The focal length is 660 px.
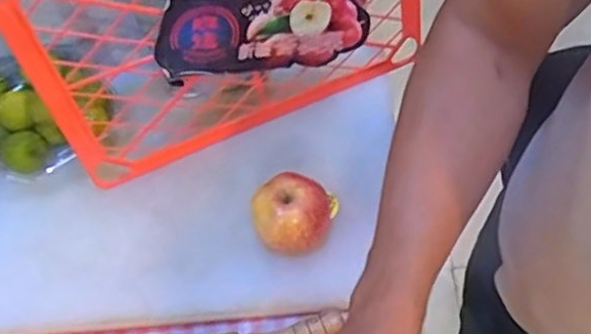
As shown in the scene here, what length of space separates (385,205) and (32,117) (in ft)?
1.41

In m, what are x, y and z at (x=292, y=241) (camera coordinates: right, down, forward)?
(-0.002, 0.067, 0.594)

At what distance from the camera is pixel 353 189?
2.166 feet

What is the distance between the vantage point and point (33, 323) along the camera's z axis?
25.34 inches

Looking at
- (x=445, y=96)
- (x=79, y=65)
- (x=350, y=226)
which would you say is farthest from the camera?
(x=350, y=226)

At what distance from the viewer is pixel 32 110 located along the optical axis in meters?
0.70

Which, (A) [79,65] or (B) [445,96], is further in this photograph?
(A) [79,65]

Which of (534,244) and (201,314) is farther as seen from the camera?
(201,314)

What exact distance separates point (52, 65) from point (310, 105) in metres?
0.26

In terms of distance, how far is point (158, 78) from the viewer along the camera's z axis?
618 millimetres

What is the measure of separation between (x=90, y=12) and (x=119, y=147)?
0.15 metres

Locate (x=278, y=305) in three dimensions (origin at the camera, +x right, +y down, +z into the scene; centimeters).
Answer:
(-1.6, 13.2, 63.0)

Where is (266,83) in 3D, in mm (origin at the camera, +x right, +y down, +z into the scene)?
(-29, -85, 670)

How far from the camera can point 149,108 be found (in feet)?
2.10

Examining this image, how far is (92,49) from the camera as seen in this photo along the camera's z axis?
0.58 m

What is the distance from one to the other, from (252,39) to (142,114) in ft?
0.42

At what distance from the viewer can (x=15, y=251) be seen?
67.6cm

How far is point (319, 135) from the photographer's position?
0.70 metres

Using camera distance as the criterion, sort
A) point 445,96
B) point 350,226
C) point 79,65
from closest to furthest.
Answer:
point 445,96, point 79,65, point 350,226

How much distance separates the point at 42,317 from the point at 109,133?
187 millimetres

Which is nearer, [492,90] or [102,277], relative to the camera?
[492,90]

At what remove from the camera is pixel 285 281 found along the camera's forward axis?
0.64m

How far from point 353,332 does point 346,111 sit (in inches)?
12.84
